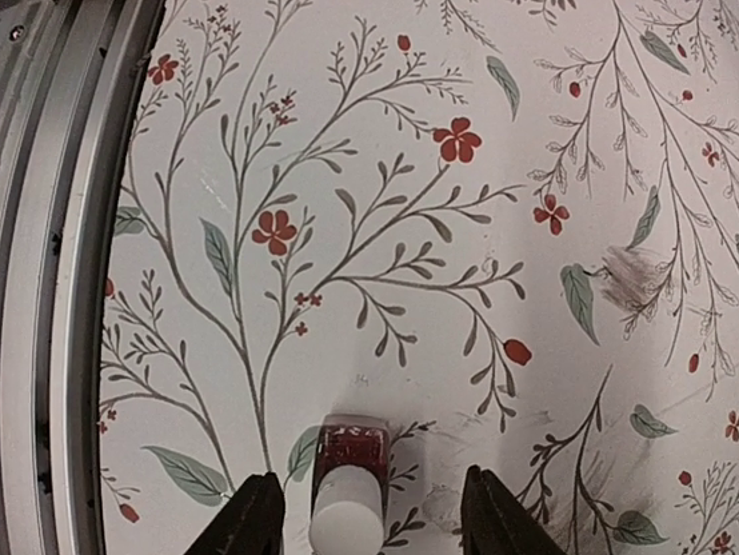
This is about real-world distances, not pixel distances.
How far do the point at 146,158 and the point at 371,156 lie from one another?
90 mm

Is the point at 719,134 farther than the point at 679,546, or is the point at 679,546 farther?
the point at 719,134

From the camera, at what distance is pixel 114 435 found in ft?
0.47

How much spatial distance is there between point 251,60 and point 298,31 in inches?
0.96

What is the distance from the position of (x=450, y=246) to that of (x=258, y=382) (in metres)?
0.08

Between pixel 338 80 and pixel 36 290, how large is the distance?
150mm

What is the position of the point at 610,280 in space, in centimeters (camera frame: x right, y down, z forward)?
(9.4, 0.2, 16.1)

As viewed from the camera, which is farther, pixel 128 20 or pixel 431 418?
pixel 128 20

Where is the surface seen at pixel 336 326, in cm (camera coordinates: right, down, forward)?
(-1.1, 1.7, 15.4)

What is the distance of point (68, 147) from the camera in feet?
0.53

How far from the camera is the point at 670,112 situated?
176mm

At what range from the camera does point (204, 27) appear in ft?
0.57

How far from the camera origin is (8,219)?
0.15 m

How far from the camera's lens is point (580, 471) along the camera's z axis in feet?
0.49

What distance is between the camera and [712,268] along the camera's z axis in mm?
164

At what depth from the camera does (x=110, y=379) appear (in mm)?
147

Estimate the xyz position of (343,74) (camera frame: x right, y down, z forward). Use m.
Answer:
(-0.010, -0.082, 0.171)

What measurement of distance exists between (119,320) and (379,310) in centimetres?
9.6

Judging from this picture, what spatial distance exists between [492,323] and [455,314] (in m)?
0.01

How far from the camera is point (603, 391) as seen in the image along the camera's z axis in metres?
0.15

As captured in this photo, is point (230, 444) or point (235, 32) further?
point (235, 32)
